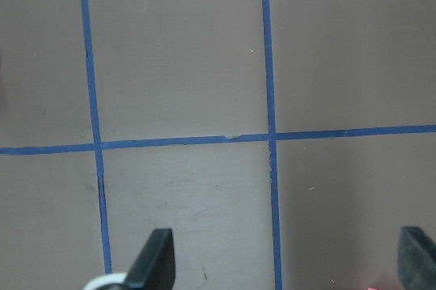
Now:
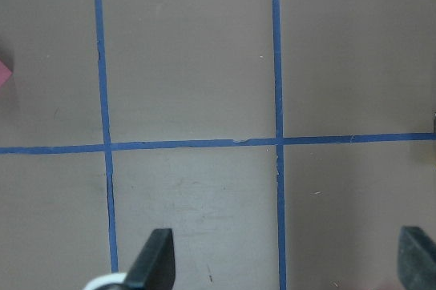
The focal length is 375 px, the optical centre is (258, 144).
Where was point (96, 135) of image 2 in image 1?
[86, 134]
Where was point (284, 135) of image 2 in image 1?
[277, 131]
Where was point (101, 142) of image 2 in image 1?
[91, 141]
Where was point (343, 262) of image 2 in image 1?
[339, 258]
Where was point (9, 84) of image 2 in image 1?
out of view
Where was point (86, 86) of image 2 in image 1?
[75, 84]
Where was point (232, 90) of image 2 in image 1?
[222, 85]
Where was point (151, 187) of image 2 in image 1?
[142, 186]
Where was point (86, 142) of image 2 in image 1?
[75, 142]
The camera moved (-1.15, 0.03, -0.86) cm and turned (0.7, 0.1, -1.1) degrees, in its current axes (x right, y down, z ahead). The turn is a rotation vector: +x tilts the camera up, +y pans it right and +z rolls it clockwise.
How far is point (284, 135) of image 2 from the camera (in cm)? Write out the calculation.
Same point in image 1: (277, 131)
Lens distortion: small
With the camera's turn undone = (277, 131) rotated by (-0.7, -0.1, 1.1) degrees = (277, 136)
Disparity in x = 277 - 284 = -7 px, too small to triangulate
Depth ~ 50.8 cm
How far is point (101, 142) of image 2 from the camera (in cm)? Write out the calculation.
Same point in image 1: (91, 141)
Lens distortion: small
With the camera's turn undone = (91, 141) rotated by (-0.7, -0.1, 1.1) degrees = (90, 142)
Disparity in x = 90 - 101 = -11 px
Pixels from centre = 90 - 258 = -168 px
Depth = (focal length * move right - pixels from centre * move ahead) / disparity = (375 * (-1.15) - (-168) * (-0.86)) / (-11) = (-431.25 - 144.48) / (-11) = -575.73 / (-11) = 52.3 cm
